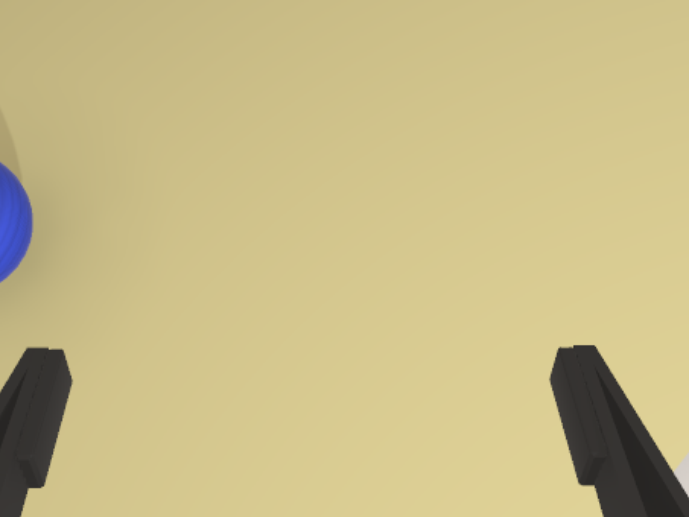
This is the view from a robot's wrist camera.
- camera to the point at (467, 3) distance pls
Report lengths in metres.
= 0.249
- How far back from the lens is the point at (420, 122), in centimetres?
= 24.0
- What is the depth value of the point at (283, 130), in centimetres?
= 24.7
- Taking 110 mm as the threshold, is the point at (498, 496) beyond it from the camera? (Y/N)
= Y.
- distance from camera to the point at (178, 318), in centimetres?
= 23.5
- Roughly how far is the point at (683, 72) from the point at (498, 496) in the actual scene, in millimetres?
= 125
